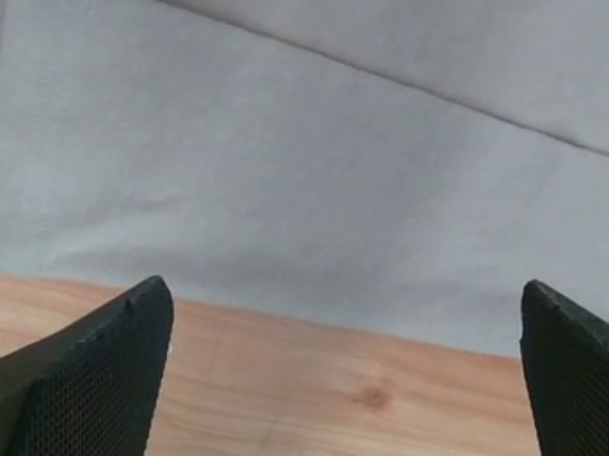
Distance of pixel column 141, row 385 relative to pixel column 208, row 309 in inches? 6
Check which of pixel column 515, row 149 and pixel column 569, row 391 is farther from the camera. pixel column 515, row 149
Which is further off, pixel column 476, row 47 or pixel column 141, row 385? pixel column 476, row 47
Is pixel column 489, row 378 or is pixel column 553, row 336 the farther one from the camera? pixel column 489, row 378
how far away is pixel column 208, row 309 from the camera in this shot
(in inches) 11
